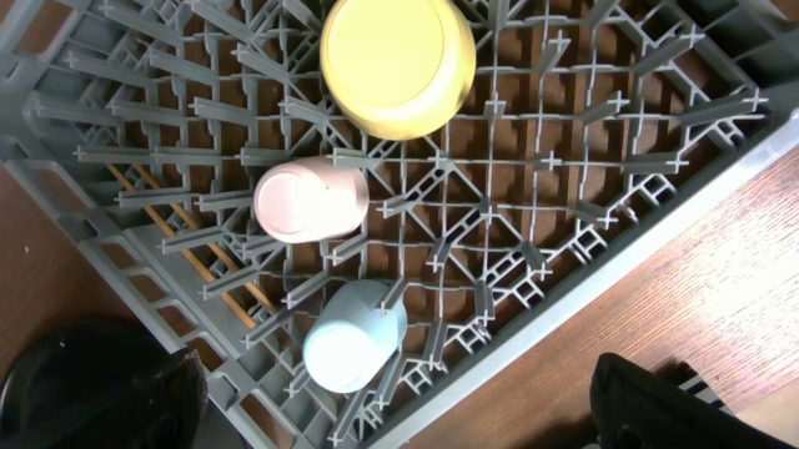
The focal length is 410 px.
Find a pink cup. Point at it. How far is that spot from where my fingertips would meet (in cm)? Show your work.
Where the fingertips would meet: at (395, 372), depth ≈ 9.5 cm
Pink cup: at (312, 193), depth ≈ 28.7 cm
Forward = object depth - fingertip depth = 28.7 - 9.5 = 19.2 cm
Right of the fingertips ≈ -5.9 cm
Down from the fingertips ≈ -5.6 cm
Straight-line distance = sqrt(forward^2 + right^2 + down^2) = sqrt(19.2^2 + (-5.9)^2 + (-5.6)^2) = 20.9 cm
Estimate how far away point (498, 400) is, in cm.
39.4
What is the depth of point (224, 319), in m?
0.392
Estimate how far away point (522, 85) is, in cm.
34.7
